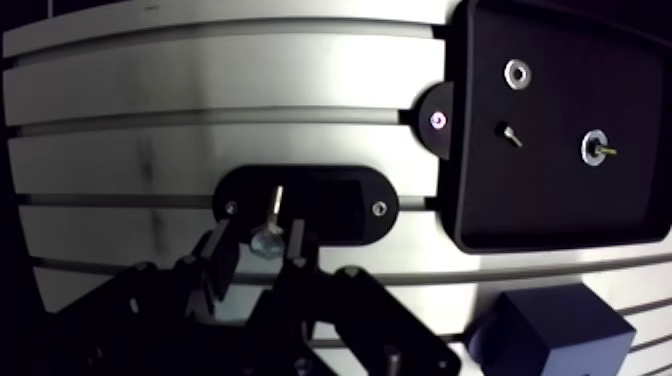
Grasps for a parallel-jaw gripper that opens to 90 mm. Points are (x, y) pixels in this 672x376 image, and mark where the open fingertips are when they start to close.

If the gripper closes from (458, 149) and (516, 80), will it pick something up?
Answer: No

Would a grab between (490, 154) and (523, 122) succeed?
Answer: Yes

